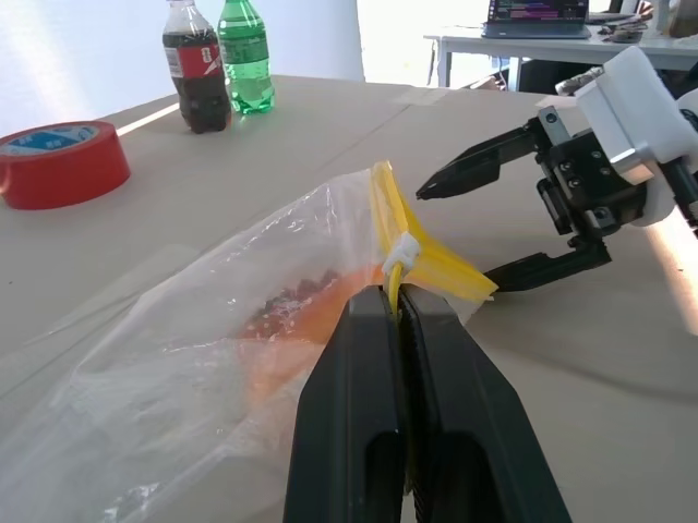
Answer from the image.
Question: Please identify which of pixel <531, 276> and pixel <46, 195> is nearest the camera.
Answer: Looking at pixel <531, 276> and pixel <46, 195>, what sits nearer the lens is pixel <531, 276>.

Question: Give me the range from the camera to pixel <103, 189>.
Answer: The photo places pixel <103, 189> at a depth of 40.7 cm.

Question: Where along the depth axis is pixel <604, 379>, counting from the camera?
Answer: The range from the camera to pixel <604, 379> is 19.2 cm.

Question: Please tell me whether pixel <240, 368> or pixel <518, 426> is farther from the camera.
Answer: Of pixel <240, 368> and pixel <518, 426>, the more remote from the camera is pixel <240, 368>.

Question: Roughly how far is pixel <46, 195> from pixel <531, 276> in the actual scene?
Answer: From pixel <46, 195> to pixel <531, 276> it is 40.5 cm.

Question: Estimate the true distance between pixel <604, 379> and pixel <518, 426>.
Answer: From pixel <604, 379> to pixel <518, 426> it is 16.2 cm.

